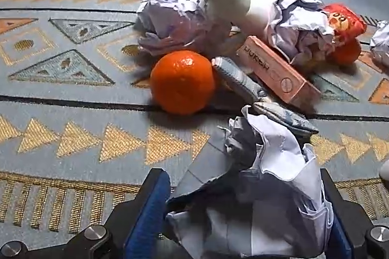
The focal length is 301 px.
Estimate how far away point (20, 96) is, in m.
0.167
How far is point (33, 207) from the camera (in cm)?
12.0
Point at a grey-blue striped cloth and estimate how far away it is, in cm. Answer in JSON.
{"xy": [239, 84], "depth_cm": 18.6}
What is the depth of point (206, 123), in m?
0.191
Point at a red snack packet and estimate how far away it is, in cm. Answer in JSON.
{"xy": [344, 21], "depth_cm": 25.1}
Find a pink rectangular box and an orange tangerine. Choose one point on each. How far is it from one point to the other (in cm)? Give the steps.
Pink rectangular box: at (281, 70), depth ≈ 19.3 cm
Orange tangerine: at (183, 82), depth ≈ 17.1 cm
Gap in the image plane ≈ 6.0 cm
Depth gap = 19.3 − 17.1 = 2.2 cm
Total distance = √(gap in the image plane² + depth gap²) = √(6.0² + 2.2²) = 6.4 cm
